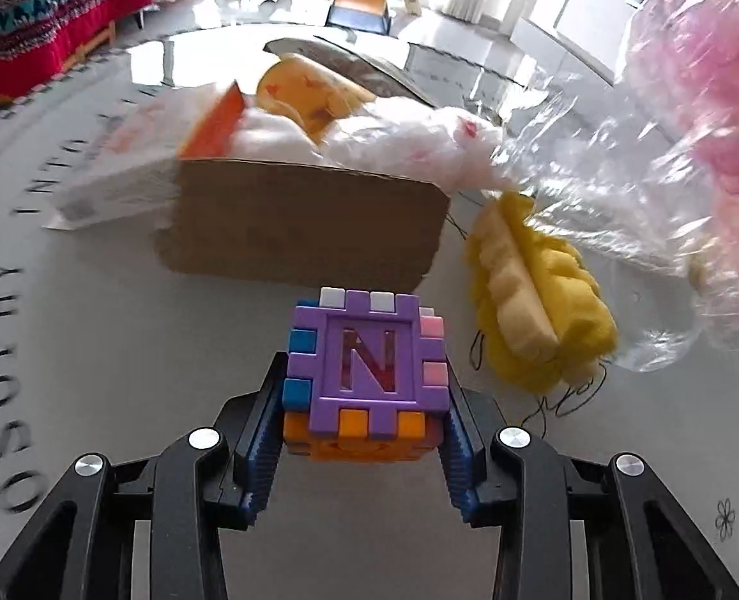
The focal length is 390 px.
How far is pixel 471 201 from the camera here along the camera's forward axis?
0.251 metres

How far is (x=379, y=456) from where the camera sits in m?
0.095

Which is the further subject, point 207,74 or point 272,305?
point 207,74

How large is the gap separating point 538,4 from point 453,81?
128.04 inches

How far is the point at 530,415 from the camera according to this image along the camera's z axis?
0.165 metres

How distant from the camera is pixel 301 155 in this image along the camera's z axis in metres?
0.156

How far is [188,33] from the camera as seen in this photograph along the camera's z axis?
12.96 inches

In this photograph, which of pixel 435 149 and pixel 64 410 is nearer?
pixel 64 410

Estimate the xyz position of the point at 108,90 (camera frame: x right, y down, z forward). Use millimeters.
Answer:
(-209, -164, 232)

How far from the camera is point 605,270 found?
0.830 feet

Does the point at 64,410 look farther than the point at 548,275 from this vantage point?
No

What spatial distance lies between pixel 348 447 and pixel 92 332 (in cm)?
11.6

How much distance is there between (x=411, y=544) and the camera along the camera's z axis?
0.120 meters

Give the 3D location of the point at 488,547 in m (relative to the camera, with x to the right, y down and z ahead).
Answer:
(0.045, 0.094, 0.124)

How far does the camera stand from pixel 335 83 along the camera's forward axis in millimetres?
207

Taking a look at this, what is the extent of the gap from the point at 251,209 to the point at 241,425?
89mm

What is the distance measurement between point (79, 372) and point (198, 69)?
10.98 inches

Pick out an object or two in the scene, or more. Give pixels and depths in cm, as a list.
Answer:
- yellow sponge (538,310): 15.1 cm
- foam puzzle cube (369,374): 9.3 cm
- yellow cup (308,93): 20.5 cm
- crumpled white bag (411,144): 15.4 cm
